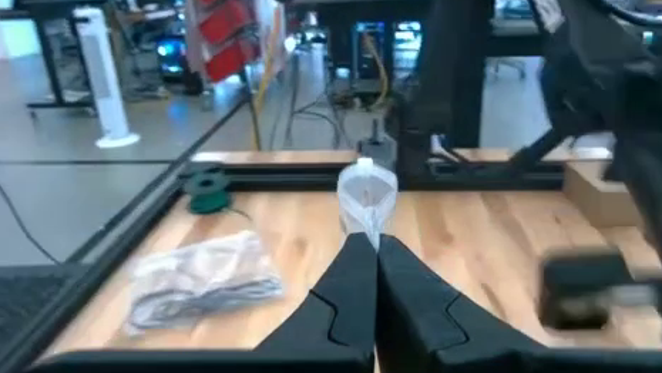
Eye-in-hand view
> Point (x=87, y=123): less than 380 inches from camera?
yep
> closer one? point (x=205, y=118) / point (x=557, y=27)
point (x=557, y=27)
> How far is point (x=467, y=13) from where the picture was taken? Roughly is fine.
21 inches
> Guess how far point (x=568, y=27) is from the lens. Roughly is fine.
14 inches
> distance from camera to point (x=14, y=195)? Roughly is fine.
105 inches
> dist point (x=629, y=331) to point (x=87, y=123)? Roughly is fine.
173 inches
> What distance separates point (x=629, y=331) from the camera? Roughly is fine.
16 inches
